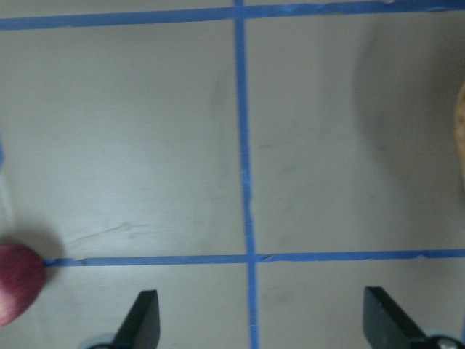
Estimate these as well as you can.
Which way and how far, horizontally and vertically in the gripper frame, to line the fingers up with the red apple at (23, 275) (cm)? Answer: left: 21.8 centimeters and down: 6.0 centimeters
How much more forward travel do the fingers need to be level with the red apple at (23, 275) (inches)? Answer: around 6.4 inches
